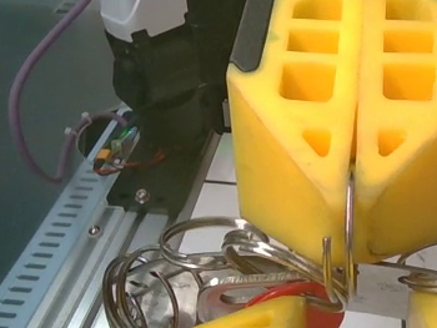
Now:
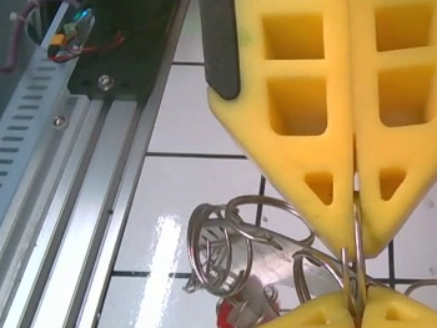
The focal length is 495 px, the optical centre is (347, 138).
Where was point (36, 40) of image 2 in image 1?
[84, 153]
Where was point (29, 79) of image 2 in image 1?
[72, 188]
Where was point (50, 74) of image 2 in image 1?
[92, 185]
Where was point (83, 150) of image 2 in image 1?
[112, 259]
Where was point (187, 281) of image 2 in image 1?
out of view
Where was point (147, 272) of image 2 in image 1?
out of view
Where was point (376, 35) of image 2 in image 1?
moved
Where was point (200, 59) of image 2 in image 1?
[230, 179]
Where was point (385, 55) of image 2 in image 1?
moved
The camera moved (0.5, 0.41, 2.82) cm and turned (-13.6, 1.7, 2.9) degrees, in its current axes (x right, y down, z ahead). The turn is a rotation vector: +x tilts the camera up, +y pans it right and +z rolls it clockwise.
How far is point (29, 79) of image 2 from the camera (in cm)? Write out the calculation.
Same point in image 1: (72, 188)
Lens distortion: too large to triangulate
Depth: about 43.9 cm
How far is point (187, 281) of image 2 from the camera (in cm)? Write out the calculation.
Same point in image 1: out of view, so can't triangulate
Depth: about 34.4 cm
